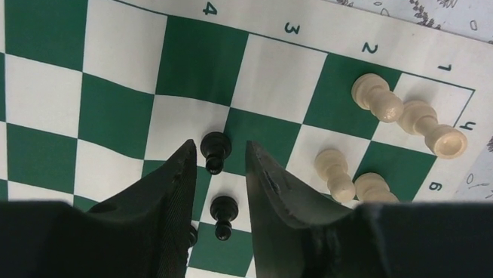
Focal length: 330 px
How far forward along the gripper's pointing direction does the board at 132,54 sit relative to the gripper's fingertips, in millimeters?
33 mm
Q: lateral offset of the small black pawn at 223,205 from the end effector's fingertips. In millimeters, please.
right by 1 mm
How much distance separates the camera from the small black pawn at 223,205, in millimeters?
178 mm
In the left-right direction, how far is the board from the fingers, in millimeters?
left by 41 mm
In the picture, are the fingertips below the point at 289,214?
no
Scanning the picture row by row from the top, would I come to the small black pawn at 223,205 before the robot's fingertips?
no
